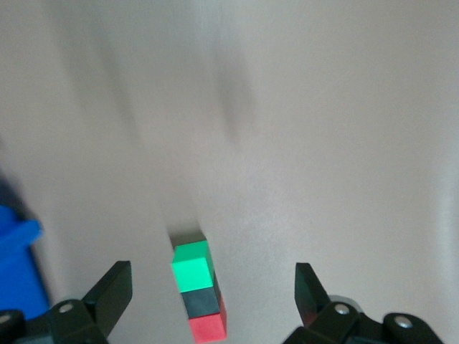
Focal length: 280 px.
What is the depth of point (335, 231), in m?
0.302
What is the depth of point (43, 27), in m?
0.243
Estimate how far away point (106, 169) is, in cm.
27.9
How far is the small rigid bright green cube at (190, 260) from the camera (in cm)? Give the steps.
True size ≈ 4.6 cm
Edges: (187, 243), (197, 289)
Apparent size = √((197 - 187)² + (289 - 243)²) = 47 px
Depth = focal length · true size / apparent size = 280 · 4.6 / 47 = 27.4 cm
